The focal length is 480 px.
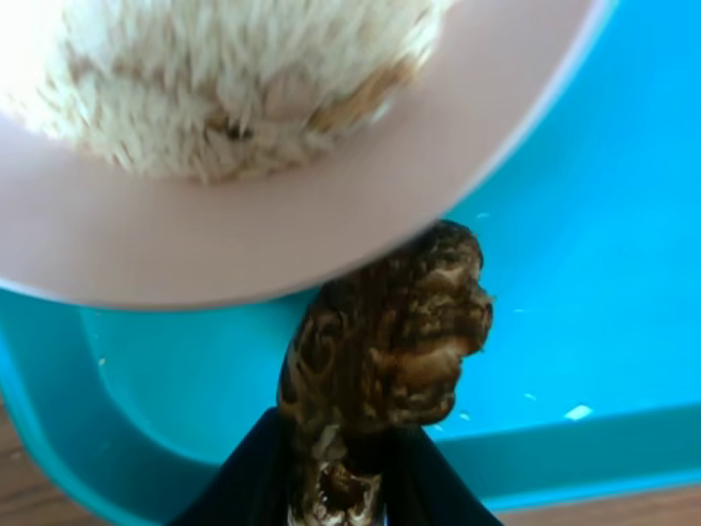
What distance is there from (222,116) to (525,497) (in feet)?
0.421

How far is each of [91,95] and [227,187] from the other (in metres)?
0.029

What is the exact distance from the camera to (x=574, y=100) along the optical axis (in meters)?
0.106

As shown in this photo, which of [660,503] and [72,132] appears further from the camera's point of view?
[660,503]

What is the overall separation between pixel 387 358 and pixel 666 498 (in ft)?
0.470

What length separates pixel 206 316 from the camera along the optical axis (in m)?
0.117

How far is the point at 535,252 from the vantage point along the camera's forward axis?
119 millimetres

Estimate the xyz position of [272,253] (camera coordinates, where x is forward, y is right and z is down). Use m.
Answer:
(0.074, -0.012, -0.001)

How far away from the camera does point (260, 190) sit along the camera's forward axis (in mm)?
90

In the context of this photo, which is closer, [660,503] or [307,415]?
[307,415]

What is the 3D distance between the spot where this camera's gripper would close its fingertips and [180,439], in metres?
0.059

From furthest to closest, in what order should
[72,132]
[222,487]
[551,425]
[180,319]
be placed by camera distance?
[551,425] → [180,319] → [72,132] → [222,487]

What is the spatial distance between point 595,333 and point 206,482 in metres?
0.117

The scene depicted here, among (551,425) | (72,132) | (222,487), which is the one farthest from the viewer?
(551,425)

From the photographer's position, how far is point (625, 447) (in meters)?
0.139

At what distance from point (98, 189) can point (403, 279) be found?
0.186 feet

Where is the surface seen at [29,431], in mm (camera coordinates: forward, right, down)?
(108, -75, 39)

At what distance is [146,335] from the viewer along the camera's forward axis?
0.387 feet

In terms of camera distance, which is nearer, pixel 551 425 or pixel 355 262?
pixel 355 262

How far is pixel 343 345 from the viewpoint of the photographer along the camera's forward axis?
3.11 inches

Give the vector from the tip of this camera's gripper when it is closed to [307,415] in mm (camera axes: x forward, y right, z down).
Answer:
(-16, -4, -9)

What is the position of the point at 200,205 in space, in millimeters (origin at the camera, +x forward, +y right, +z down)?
(87, -28, -11)

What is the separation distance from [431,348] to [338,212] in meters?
0.026

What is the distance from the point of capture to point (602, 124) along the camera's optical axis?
0.109 meters

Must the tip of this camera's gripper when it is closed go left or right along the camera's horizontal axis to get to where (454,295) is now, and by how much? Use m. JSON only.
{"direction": "right", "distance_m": 0.020}

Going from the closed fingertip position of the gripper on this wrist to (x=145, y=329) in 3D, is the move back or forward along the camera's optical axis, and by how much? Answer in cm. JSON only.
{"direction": "forward", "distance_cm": 2.2}

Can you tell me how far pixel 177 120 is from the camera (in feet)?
0.285
